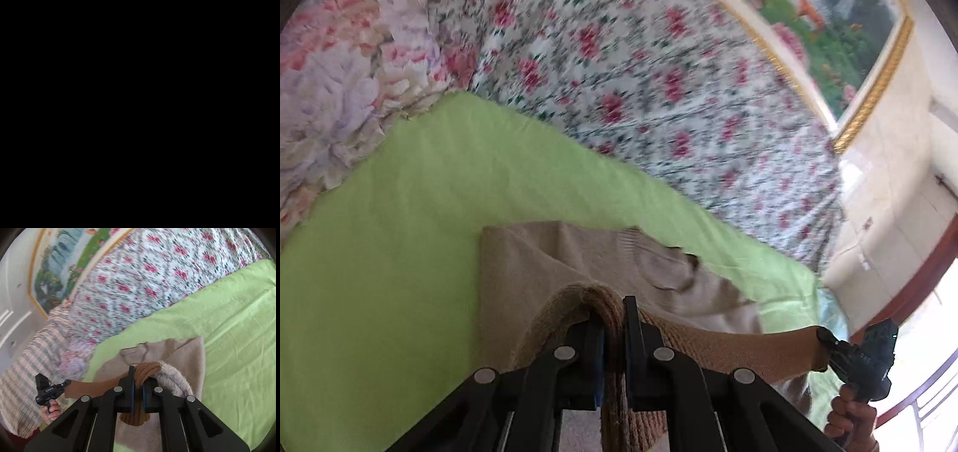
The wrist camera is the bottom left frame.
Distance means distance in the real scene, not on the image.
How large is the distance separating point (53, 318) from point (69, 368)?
482 mm

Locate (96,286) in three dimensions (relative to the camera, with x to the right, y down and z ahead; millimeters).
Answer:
(-191, -263, 424)

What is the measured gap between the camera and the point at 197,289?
0.994 ft

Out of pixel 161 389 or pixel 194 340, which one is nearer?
pixel 161 389

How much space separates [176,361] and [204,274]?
322mm

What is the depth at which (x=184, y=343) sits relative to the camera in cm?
26.7

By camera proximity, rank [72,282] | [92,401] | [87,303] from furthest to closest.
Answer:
[72,282] > [87,303] > [92,401]

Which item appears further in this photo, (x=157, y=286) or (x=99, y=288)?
(x=99, y=288)

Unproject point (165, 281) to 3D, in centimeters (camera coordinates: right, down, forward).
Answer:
(10.7, -22.6, 33.6)

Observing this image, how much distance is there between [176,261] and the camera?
28.0 cm

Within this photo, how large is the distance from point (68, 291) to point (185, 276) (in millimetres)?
936

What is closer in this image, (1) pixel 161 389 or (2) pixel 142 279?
(1) pixel 161 389

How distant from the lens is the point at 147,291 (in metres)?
0.382

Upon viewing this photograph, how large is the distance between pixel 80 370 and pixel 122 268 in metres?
0.652

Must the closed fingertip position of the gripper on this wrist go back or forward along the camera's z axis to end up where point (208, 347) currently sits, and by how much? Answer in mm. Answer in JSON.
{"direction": "forward", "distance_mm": 81}

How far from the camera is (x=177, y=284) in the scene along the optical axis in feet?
1.089

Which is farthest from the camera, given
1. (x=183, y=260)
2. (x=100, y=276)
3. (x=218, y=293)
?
(x=100, y=276)

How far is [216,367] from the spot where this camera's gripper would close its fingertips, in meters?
0.167

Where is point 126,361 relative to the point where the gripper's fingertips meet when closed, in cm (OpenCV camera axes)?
(-3.8, 3.4, 26.7)

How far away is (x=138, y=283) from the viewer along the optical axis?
1.217ft

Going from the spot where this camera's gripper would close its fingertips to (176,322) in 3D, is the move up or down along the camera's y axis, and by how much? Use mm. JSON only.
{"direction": "up", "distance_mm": 102}

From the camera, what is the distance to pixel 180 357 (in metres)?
0.245

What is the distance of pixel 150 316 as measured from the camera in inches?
16.77

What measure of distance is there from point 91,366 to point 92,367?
44 millimetres

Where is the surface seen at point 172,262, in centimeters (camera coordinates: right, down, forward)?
(12.8, -28.8, 28.7)

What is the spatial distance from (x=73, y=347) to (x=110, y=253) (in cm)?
65.5

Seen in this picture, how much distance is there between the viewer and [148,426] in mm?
180
